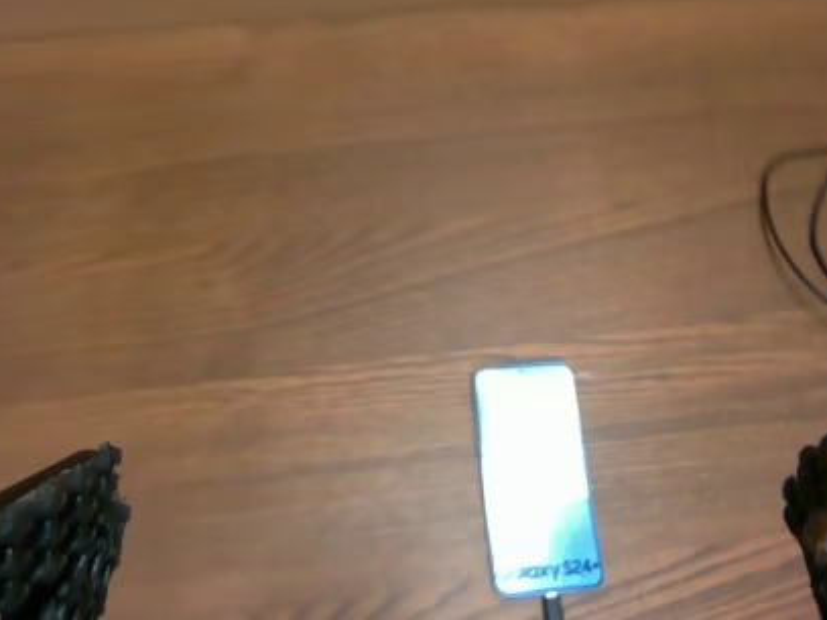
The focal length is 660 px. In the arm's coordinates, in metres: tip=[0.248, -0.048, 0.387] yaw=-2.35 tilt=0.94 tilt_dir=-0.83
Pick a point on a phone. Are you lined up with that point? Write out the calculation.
Phone: pixel (545, 547)
Spot straight below the gripper: (396, 573)
Offset right in the image: about 0.103 m
Offset up in the image: about 0.016 m
Image right, in the arm's axes = (cos(yaw), sin(yaw)) = (cos(-2.35), sin(-2.35)) = (-0.703, -0.711)
Image up, in the arm's axes = (-sin(yaw), cos(yaw)) = (0.711, -0.703)
Move = offset right * image right + offset up * image up = 0.103 * (-0.703, -0.711) + 0.016 * (0.711, -0.703) = (-0.061, -0.084) m
New position = tip + move = (0.248, -0.048) + (-0.061, -0.084) = (0.187, -0.132) m
Length of the move = sqrt((-0.061)^2 + (-0.084)^2) = 0.104 m
Lined up (within 0.02 m)? 0.104 >= 0.02, so no
